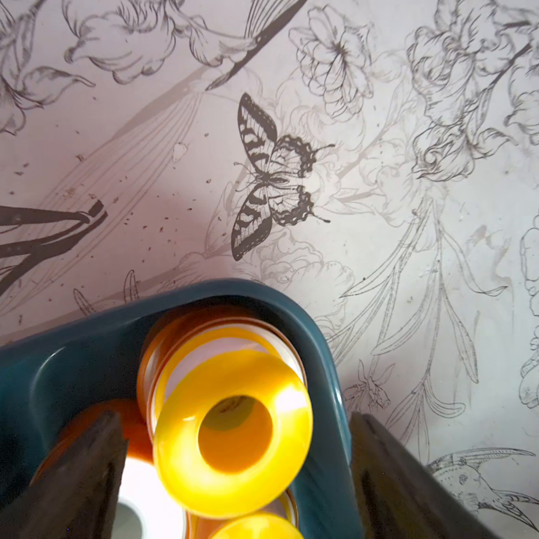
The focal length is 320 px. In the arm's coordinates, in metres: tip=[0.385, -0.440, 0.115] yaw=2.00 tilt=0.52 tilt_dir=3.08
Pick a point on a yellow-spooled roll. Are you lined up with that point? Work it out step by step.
Yellow-spooled roll: pixel (252, 400)
Spot straight below the gripper: (230, 409)
Offset right in the picture ≈ 0.010 m
Offset up in the picture ≈ -0.001 m
Picture right, in the arm's axes = (cos(yaw), sin(yaw)) = (cos(2.00), sin(2.00)) = (-0.416, 0.909)
Picture up, in the arm's axes = (-sin(yaw), cos(yaw)) = (-0.909, -0.416)
Move = offset right * picture right + offset up * picture up = 0.010 * (-0.416, 0.909) + (-0.001) * (-0.909, -0.416) = (-0.003, 0.010) m
Target = tip + move = (0.385, -0.440) + (-0.003, 0.010) = (0.382, -0.430) m
Distance to move = sqrt((-0.003)^2 + 0.010^2) = 0.010 m
Lined up (within 0.02 m)? 0.010 < 0.02, so yes
